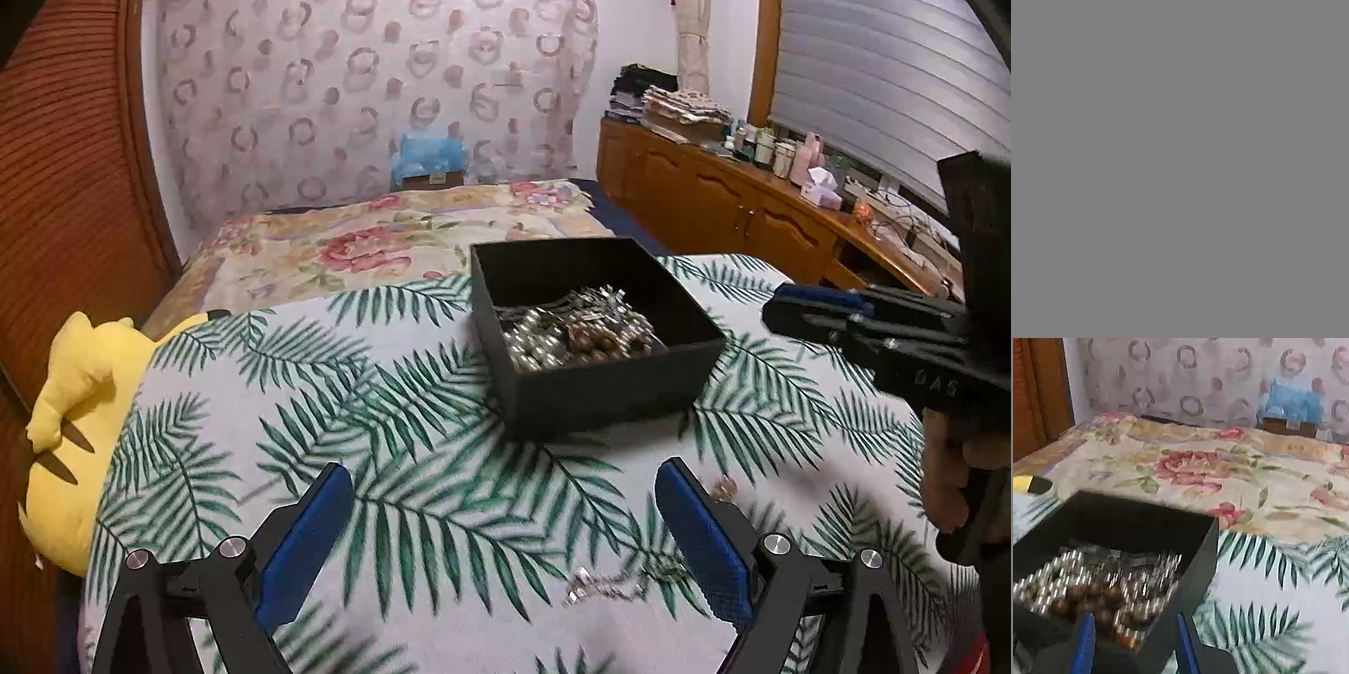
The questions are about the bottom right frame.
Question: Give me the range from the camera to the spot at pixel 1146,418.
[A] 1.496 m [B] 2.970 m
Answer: A

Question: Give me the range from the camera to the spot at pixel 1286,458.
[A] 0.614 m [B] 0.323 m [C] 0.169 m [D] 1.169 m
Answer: D

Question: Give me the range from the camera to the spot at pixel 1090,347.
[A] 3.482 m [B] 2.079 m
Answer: B

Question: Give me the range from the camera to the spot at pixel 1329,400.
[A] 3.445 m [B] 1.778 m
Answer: B

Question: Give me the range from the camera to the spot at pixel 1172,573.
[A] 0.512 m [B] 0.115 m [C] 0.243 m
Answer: C

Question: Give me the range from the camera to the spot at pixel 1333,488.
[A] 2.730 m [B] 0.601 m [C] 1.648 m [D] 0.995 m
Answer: D

